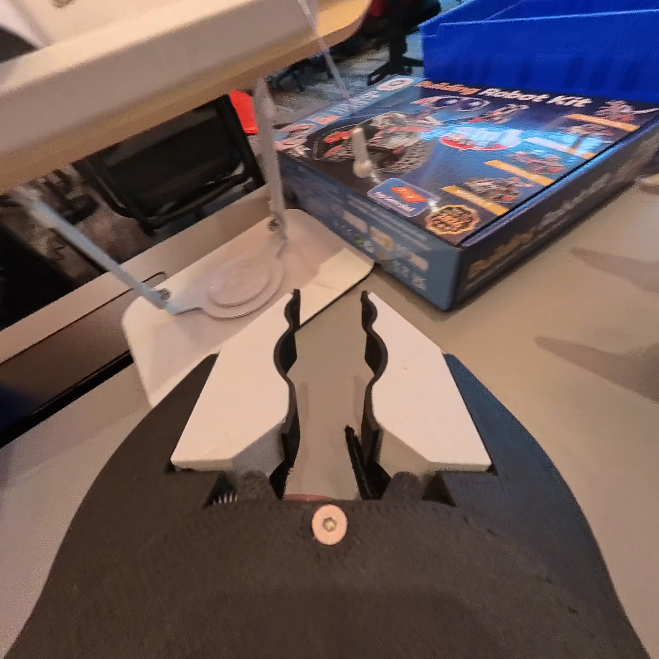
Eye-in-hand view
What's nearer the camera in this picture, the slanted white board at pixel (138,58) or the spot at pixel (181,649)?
spot at pixel (181,649)
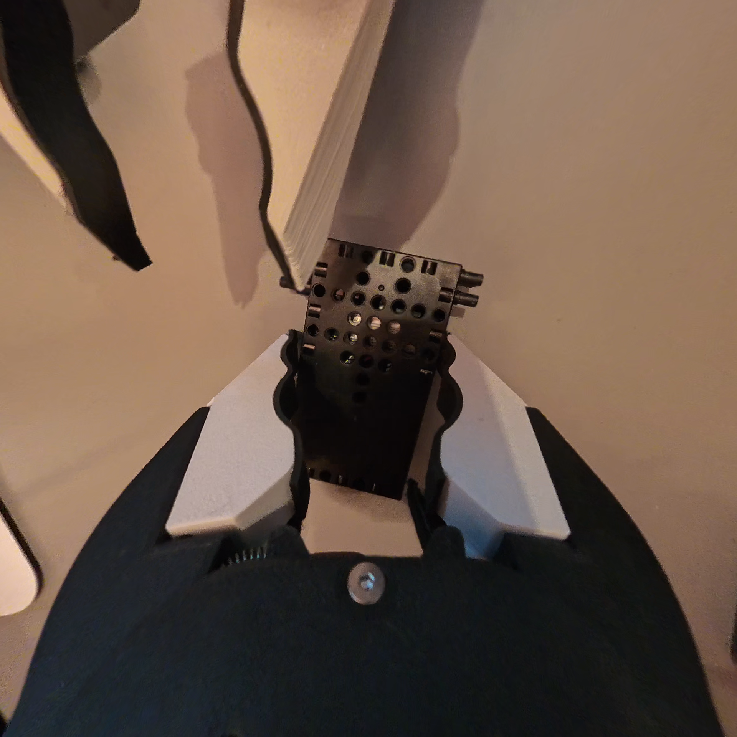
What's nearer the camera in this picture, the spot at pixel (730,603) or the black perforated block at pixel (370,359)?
black perforated block at pixel (370,359)
